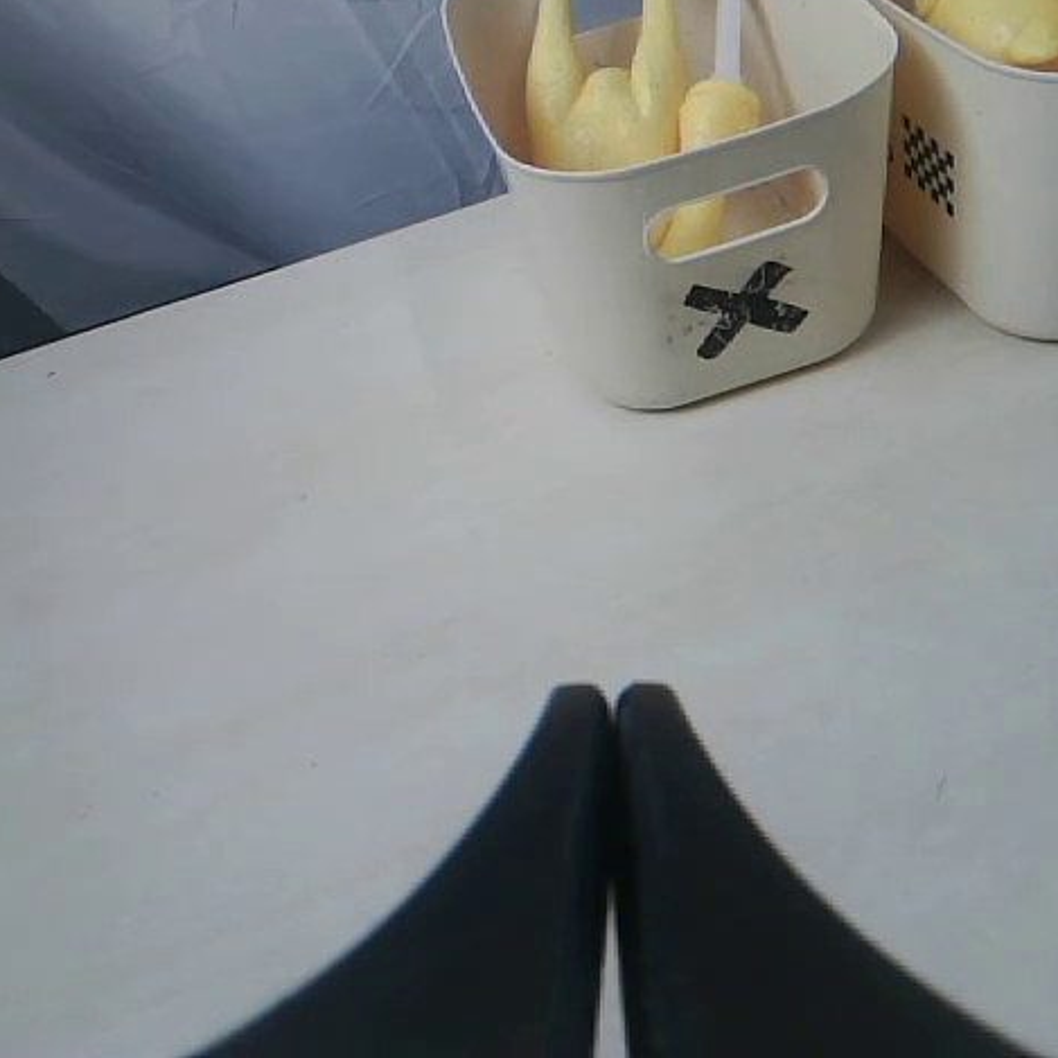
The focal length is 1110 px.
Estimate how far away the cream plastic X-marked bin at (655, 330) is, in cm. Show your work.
Real span ≈ 16.2 cm
Edge pixels: (513, 191), (883, 191)
Span in pixels = 883 - 513 = 370 px
Distance from the camera = focal length × real span / span in pixels = 1110 × 16.2 / 370 = 48.6 cm
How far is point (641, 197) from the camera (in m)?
0.443
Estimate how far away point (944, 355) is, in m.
0.539
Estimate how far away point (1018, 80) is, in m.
0.438
